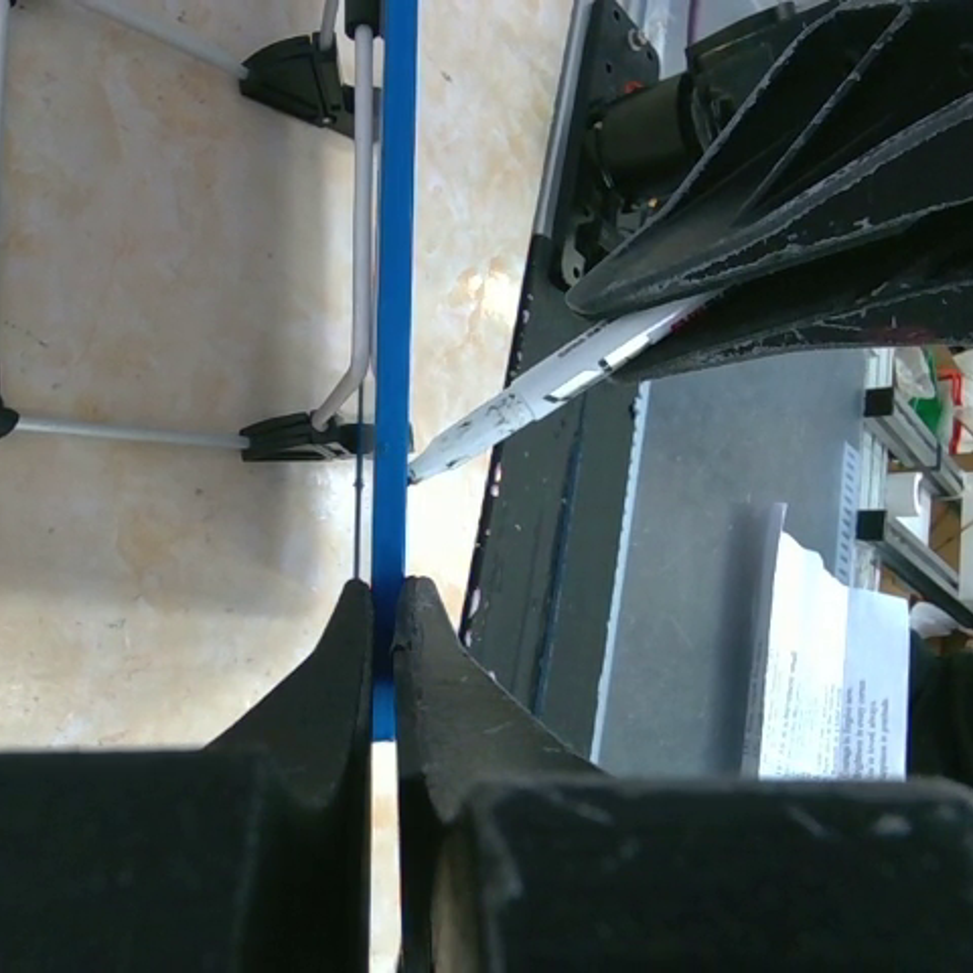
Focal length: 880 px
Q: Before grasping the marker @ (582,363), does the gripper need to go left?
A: nope
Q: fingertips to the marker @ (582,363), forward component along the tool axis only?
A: 5.9 centimeters
